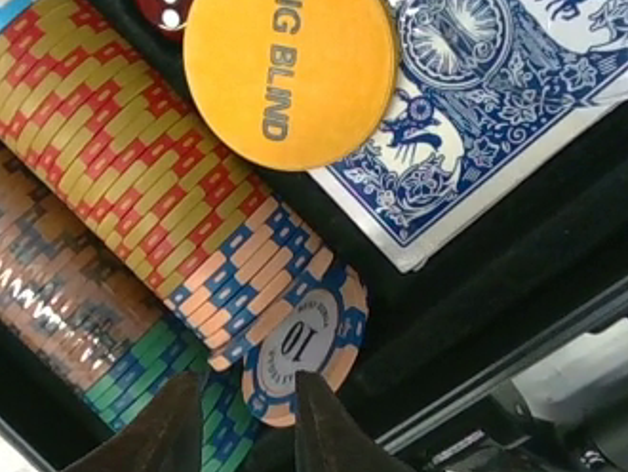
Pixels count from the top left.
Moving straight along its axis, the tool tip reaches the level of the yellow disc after 6.0 cm.
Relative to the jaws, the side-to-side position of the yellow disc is 0.8 cm right.
